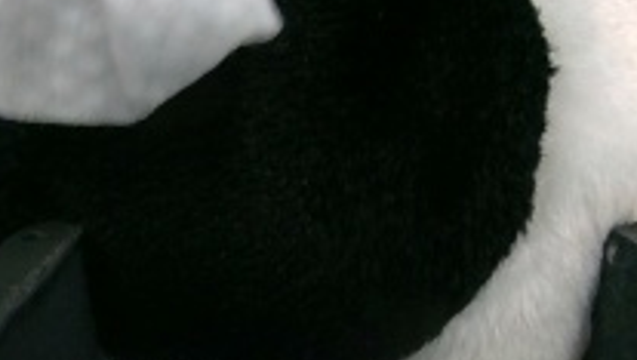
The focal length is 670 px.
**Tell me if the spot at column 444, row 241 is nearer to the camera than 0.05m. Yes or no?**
No.

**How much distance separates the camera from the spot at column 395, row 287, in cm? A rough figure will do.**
10cm, roughly.

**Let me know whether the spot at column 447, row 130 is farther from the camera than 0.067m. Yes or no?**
Yes.

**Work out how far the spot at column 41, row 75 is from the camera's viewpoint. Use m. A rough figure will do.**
Maybe 0.09m.

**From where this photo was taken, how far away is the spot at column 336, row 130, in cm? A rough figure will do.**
The depth is 10cm.

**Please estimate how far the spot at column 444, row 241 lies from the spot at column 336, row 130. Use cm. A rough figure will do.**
Approximately 2cm.

